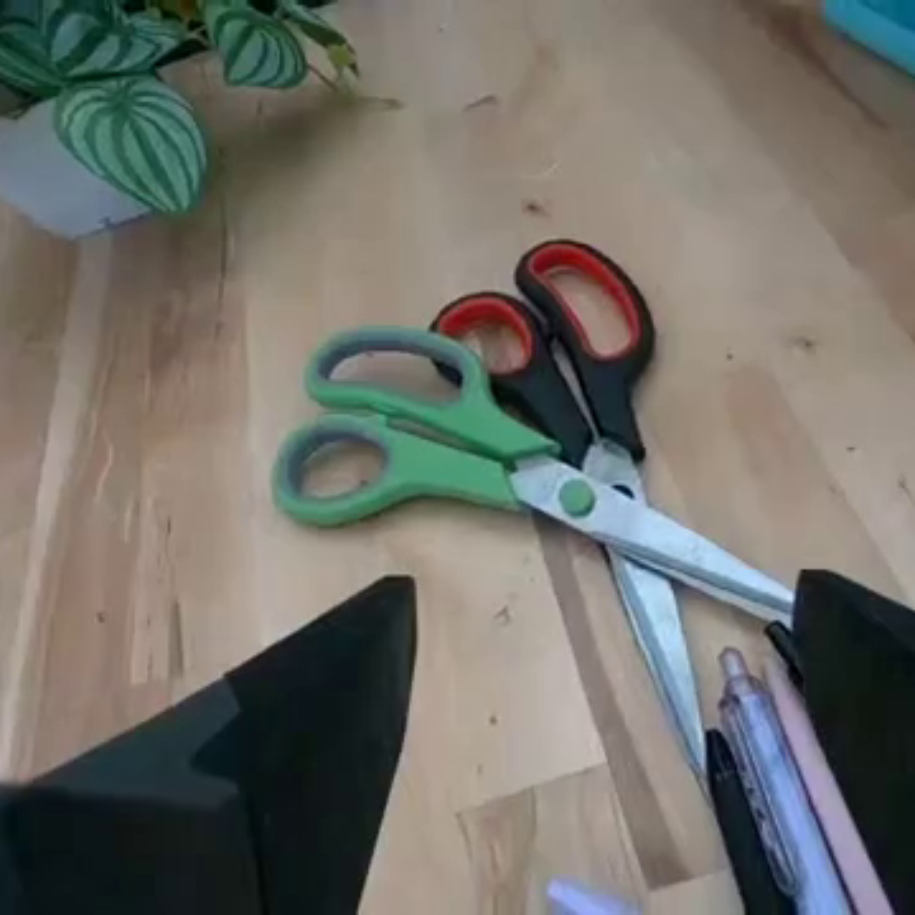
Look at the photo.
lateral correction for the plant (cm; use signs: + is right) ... -19.0
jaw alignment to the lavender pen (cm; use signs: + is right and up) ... 4.8, -8.2
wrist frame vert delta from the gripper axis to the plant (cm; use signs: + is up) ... 9.5
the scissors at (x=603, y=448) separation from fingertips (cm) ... 14.9
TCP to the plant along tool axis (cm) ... 26.3
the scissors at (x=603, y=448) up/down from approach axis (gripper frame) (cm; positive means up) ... -2.9
